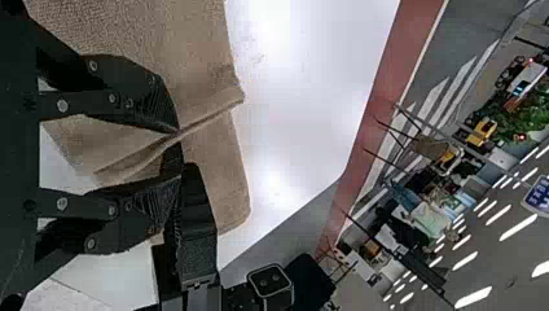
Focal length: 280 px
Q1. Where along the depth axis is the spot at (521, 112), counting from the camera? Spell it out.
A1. seven hundred seventy-three centimetres

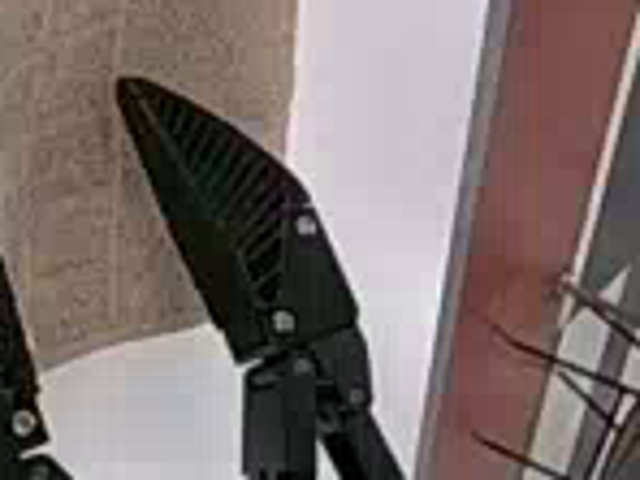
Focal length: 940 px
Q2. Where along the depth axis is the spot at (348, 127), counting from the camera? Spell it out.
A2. forty-eight centimetres

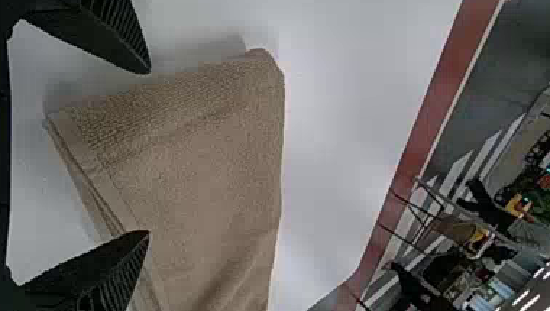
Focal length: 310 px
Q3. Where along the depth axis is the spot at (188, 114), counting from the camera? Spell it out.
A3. twenty-three centimetres

